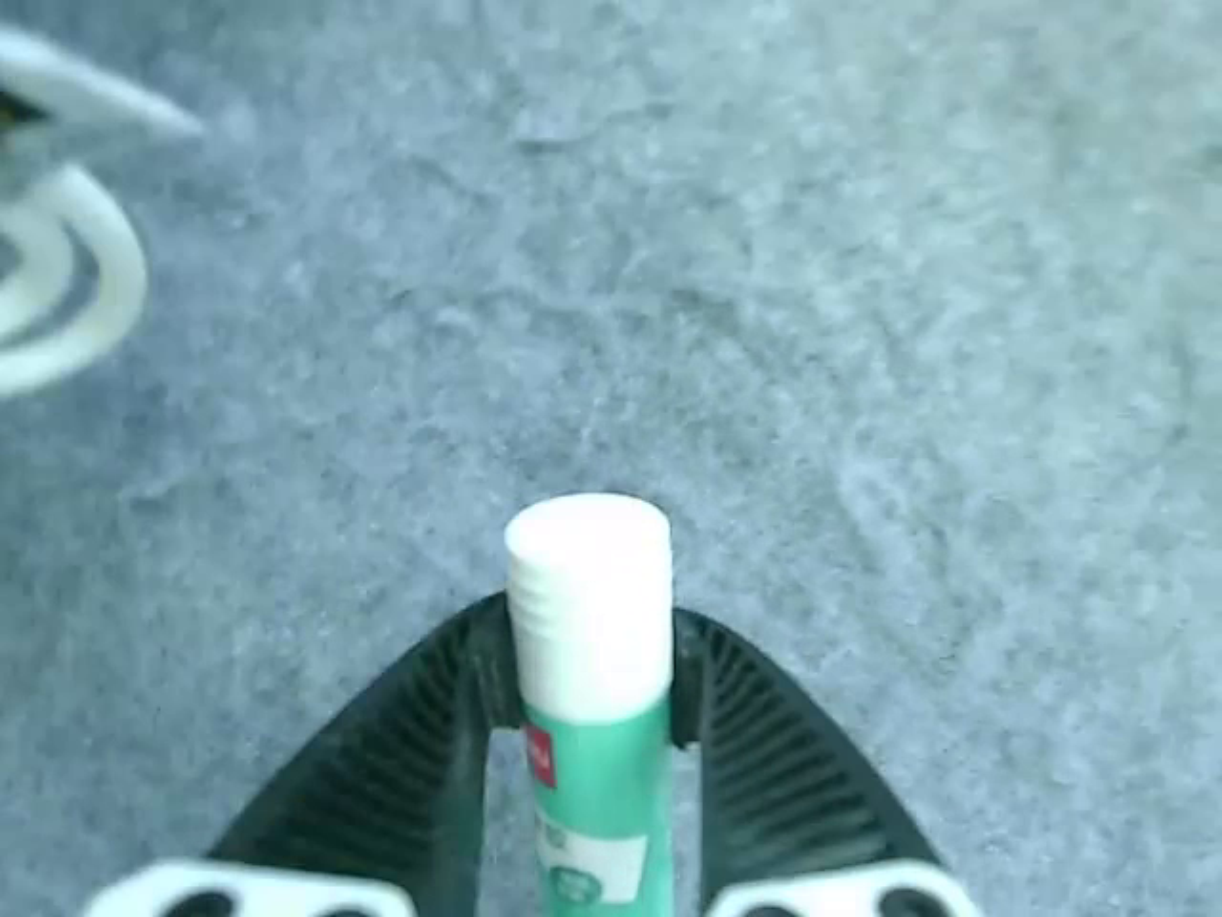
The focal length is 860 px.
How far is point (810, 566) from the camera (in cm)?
17.7
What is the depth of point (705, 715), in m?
0.10
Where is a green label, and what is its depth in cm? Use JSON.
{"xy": [600, 772], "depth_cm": 11.6}
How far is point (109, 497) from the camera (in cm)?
16.8
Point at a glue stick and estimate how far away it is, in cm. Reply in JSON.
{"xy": [592, 612], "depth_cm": 10.9}
